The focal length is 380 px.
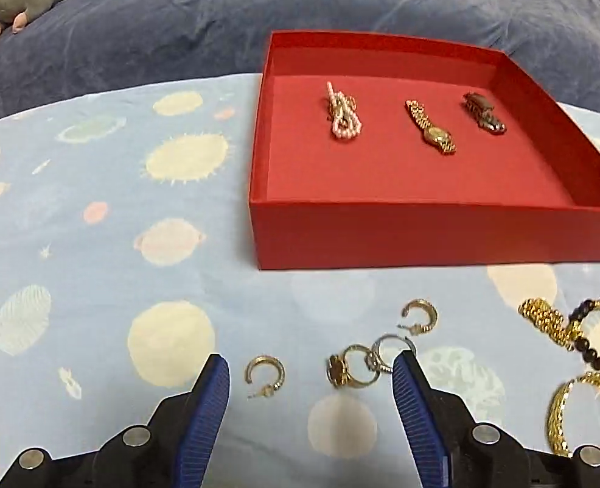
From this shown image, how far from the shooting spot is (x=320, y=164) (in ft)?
0.841

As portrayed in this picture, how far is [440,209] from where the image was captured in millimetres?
165

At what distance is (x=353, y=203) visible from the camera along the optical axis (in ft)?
0.531

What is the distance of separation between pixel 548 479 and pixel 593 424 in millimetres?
128

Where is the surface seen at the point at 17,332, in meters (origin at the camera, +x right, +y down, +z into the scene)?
(-0.165, 0.048, 0.169)

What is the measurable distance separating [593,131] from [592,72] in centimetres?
64.7

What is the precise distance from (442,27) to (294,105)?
608mm

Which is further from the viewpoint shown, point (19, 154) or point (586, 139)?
point (19, 154)

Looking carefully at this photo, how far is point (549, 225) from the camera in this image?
173 millimetres

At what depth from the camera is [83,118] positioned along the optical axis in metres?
0.317

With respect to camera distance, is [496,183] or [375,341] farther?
[496,183]

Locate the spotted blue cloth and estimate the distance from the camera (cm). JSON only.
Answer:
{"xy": [67, 287], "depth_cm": 19.0}

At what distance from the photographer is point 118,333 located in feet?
0.566

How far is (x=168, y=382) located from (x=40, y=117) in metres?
0.353

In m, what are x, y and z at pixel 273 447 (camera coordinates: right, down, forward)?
(-0.012, 0.083, 0.139)

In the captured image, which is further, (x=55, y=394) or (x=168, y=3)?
(x=168, y=3)

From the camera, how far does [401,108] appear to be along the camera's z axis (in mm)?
311

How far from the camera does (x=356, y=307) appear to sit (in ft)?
0.603
